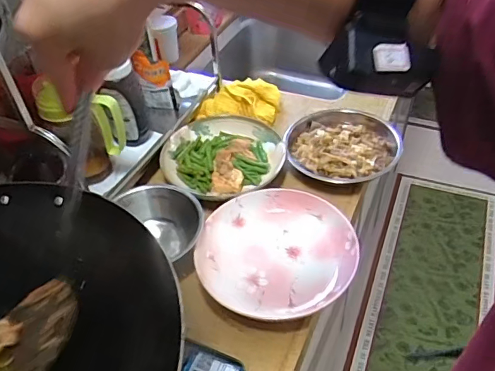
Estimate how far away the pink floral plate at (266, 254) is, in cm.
61.9
